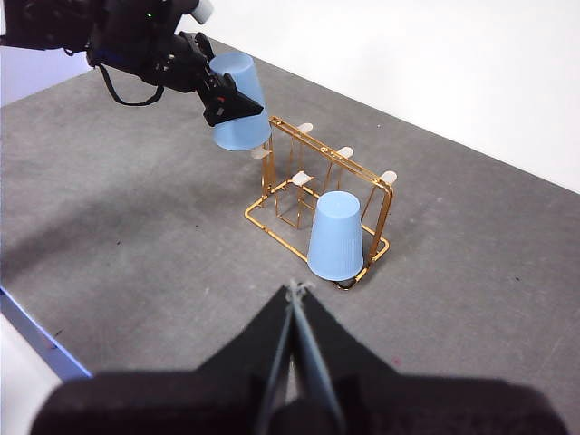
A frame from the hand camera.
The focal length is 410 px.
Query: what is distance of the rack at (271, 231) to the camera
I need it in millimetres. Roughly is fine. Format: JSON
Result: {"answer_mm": 680}
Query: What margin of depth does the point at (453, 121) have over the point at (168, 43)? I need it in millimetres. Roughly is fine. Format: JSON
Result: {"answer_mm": 437}
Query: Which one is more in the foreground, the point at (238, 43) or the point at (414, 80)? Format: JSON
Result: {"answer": "point at (414, 80)"}
